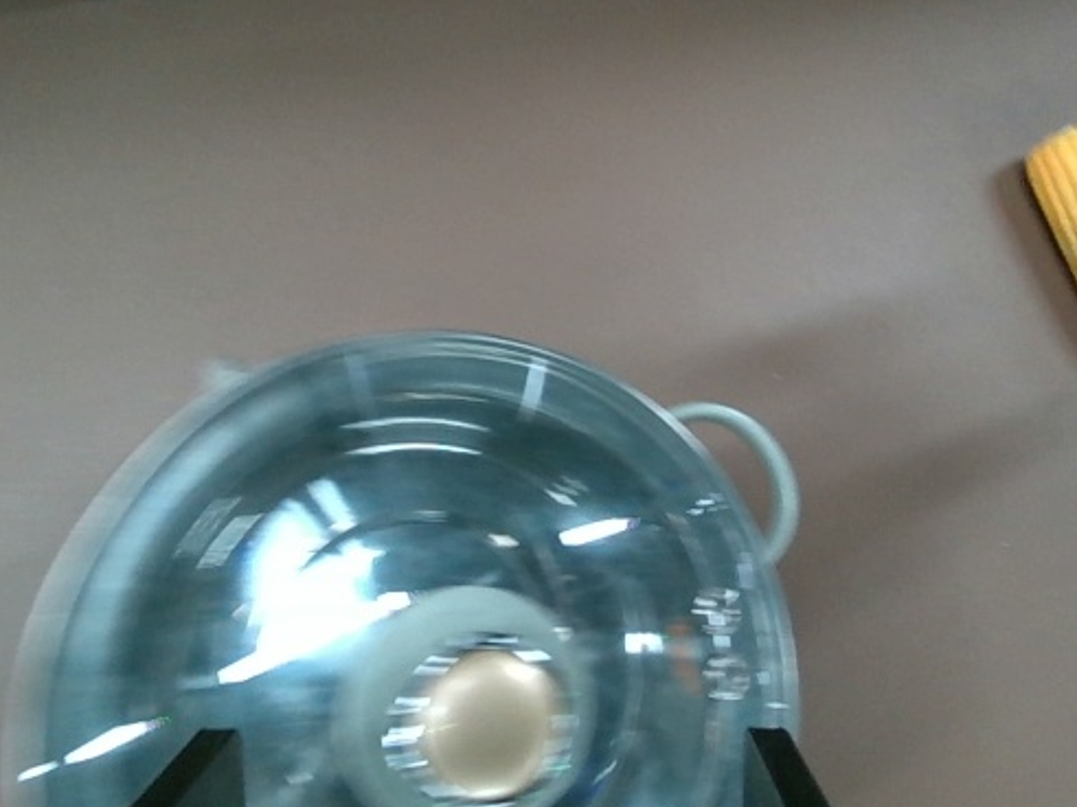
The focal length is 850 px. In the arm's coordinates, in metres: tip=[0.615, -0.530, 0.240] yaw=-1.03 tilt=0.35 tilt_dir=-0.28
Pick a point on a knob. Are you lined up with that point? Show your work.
Knob: at (490, 726)
Spot straight below the gripper: (460, 709)
Error right in the picture: about 0.006 m
Error up in the picture: about -0.005 m
Picture right, in the arm's axes = (cos(yaw), sin(yaw)) = (cos(-1.03), sin(-1.03)) = (0.515, -0.857)
Picture up, in the arm's axes = (-sin(yaw), cos(yaw)) = (0.857, 0.515)
Move = error right * picture right + error up * picture up = 0.006 * (0.515, -0.857) + (-0.005) * (0.857, 0.515) = (-0.001, -0.008) m
Goal = tip + move = (0.615, -0.530) + (-0.001, -0.008) = (0.614, -0.538) m
Distance to move = sqrt((-0.001)^2 + (-0.008)^2) = 0.008 m
Lined up (within 0.02 m)? 0.008 < 0.02, so yes
